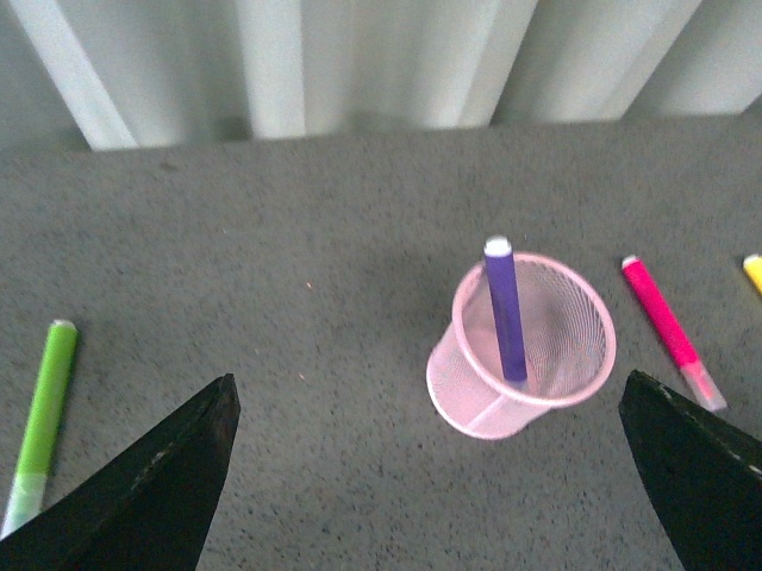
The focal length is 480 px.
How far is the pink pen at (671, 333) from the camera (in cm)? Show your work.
Real span ≈ 13.9 cm
Endpoints: (627, 257), (716, 410)
Apparent span = √((716 - 627)² + (410 - 257)²) = 177 px
Depth = focal length × real span / apparent span = 480 × 13.9 / 177 = 37.7 cm
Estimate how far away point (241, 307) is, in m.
0.35
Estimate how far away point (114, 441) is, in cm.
29.4
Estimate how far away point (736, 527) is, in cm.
7.1
